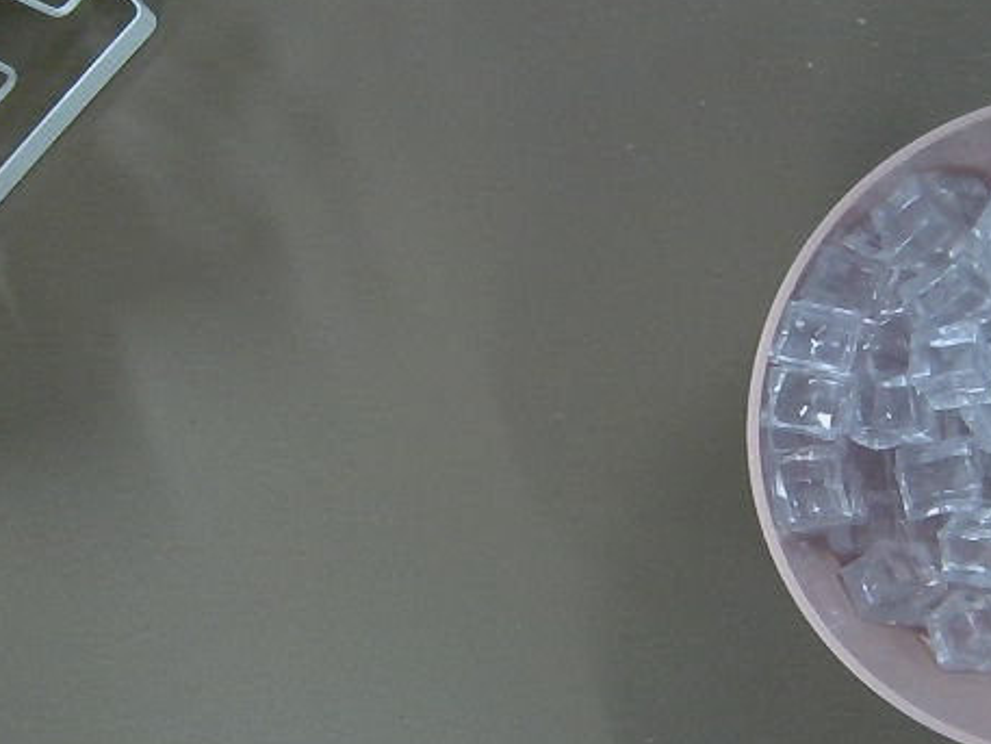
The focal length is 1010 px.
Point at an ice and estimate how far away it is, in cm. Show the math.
Location: (976, 630)
Edges: (980, 591), (980, 671)
Apparent span = 671 - 591 = 80 px
True span ≈ 2.7 cm
Depth = focal length · true span / apparent span = 1010 · 2.7 / 80 = 34.1 cm
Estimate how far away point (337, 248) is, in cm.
41.6
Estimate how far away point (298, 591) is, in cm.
42.4
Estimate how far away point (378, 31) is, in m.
0.41
